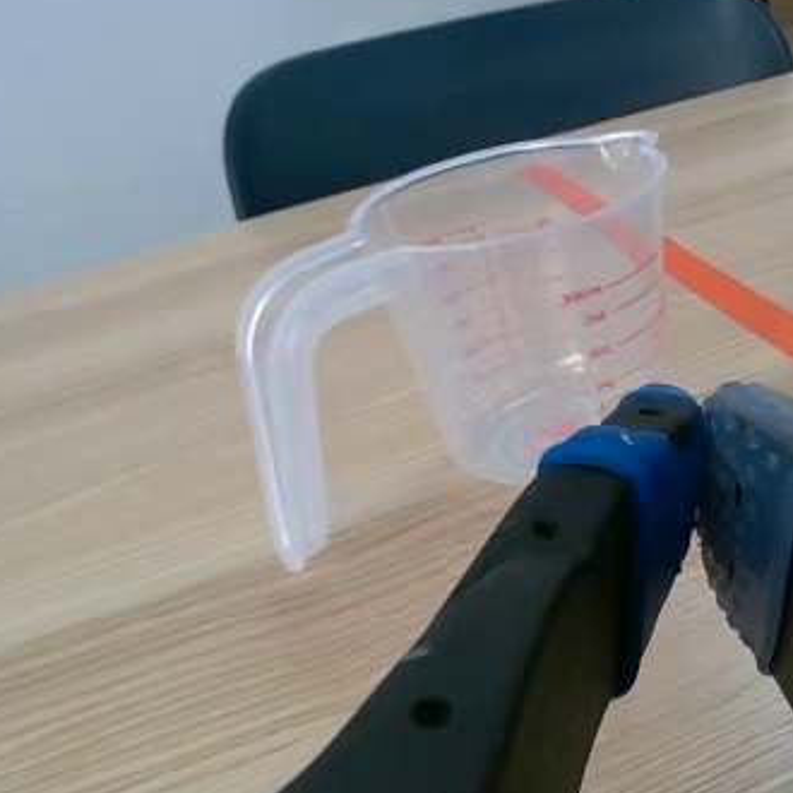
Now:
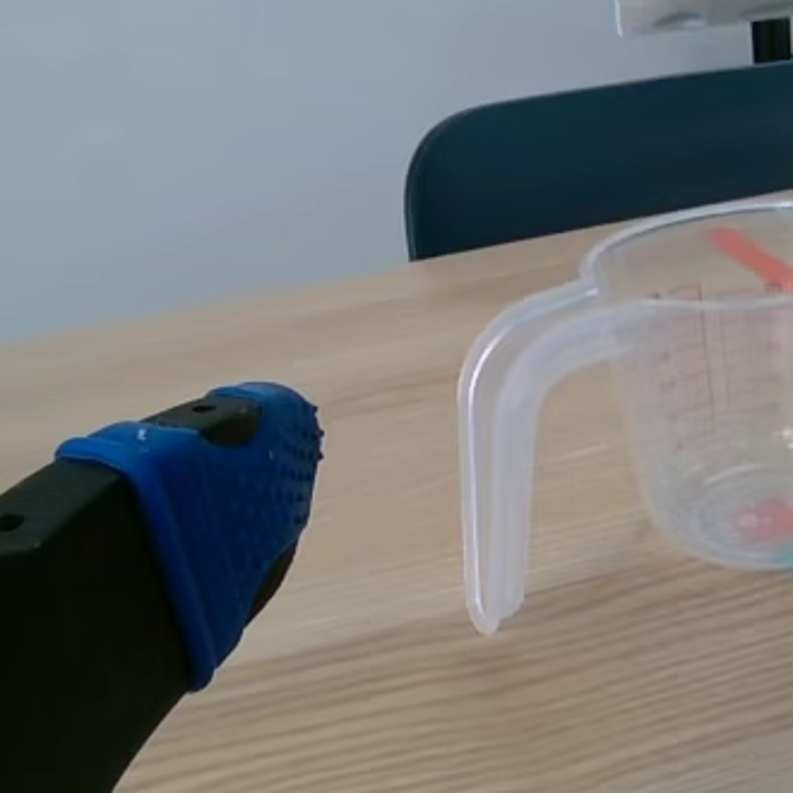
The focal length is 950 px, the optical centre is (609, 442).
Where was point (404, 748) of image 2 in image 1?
[220, 684]
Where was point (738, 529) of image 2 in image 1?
[523, 451]
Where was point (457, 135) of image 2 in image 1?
[274, 88]
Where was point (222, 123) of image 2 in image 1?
[32, 87]
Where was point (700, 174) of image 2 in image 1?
[522, 110]
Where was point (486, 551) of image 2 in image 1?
[283, 495]
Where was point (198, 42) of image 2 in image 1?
out of view
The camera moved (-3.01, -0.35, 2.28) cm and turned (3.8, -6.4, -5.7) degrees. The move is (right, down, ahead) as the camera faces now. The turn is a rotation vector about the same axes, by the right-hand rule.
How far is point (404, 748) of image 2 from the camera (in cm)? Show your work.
Same point in image 1: (220, 684)
Lens distortion: small
Corrected for the turn = (220, 684) rotated by (-3.8, 6.4, 5.7) degrees = (309, 707)
Parallax in x = 309 - 404 = -95 px
Pixels from centre = 309 - 609 = -300 px
Depth = (focal length * move right - pixels from centre * move ahead) / parallax = (950 * (-3.01) - (-300) * 2.28) / (-95) = (-2859.5 - (-684)) / (-95) = -2175.5 / (-95) = 22.9 cm
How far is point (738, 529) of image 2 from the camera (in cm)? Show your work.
Same point in image 1: (523, 451)
Lens distortion: small
Corrected for the turn = (523, 451) rotated by (-3.8, 6.4, 5.7) degrees = (626, 511)
Parallax in x = 626 - 738 = -112 px
Pixels from centre = 626 - 609 = 17 px
Depth = (focal length * move right - pixels from centre * move ahead) / parallax = (950 * (-3.01) - 17 * 2.28) / (-112) = (-2859.5 - 38.76) / (-112) = -2898.26 / (-112) = 25.9 cm
